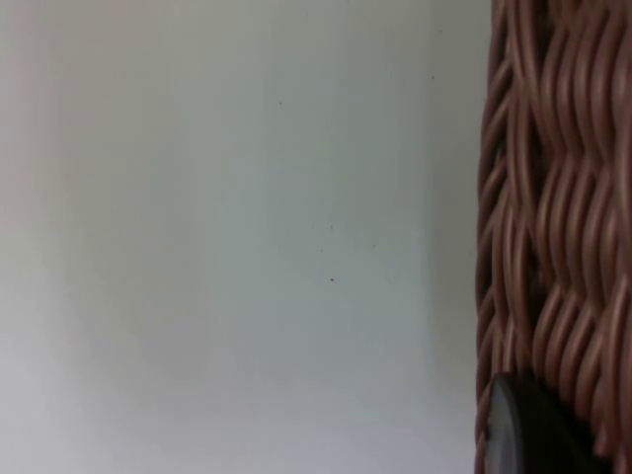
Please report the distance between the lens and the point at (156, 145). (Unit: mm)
That's 265 millimeters.
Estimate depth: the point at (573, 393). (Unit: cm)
It's about 9.3 centimeters away.
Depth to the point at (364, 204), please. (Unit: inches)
The camera is 11.8 inches from the point at (364, 204).
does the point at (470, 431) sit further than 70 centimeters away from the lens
nope
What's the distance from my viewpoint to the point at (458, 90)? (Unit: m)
Estimated at 0.313 meters.
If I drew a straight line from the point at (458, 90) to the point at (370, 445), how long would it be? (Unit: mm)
188 millimeters or so.
